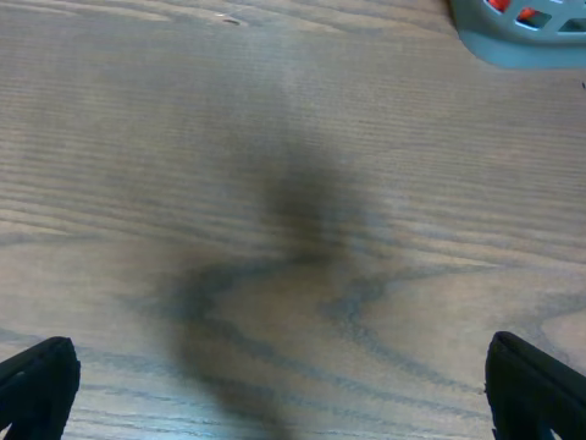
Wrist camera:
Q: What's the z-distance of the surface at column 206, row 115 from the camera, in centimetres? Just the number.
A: 27.6
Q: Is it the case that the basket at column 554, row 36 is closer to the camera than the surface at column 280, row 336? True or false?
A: false
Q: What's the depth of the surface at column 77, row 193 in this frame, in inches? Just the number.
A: 9.8
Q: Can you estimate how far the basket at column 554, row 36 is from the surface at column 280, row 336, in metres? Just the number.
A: 0.276
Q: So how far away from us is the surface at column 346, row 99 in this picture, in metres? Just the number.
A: 0.289
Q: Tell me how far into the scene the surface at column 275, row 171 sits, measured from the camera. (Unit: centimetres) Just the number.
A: 26.5
